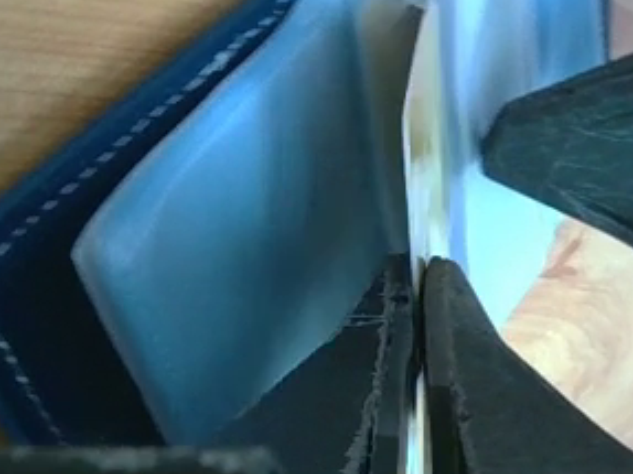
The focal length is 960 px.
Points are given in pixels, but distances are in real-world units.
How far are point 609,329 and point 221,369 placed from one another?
7.97 inches

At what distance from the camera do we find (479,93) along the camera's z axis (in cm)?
17.2

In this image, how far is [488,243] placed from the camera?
0.184 m

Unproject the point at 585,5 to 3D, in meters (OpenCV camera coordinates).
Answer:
(0.058, -0.050, 0.199)

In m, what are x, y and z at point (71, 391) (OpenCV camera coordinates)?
(-0.028, 0.017, 0.115)

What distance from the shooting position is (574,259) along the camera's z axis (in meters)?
0.257

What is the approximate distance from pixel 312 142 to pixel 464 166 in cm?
4.4

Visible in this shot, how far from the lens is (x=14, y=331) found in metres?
0.108

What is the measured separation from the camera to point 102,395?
11.8cm

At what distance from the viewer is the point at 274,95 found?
126 millimetres

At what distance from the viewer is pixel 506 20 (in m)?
0.175

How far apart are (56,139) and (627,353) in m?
0.254

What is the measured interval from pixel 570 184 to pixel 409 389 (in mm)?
83

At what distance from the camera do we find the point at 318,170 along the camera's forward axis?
0.138m

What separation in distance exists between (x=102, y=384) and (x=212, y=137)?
32 mm

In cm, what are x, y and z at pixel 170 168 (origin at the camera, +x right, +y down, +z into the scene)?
(-1.7, -0.8, 11.5)

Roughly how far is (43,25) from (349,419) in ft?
0.184

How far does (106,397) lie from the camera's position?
0.389 ft
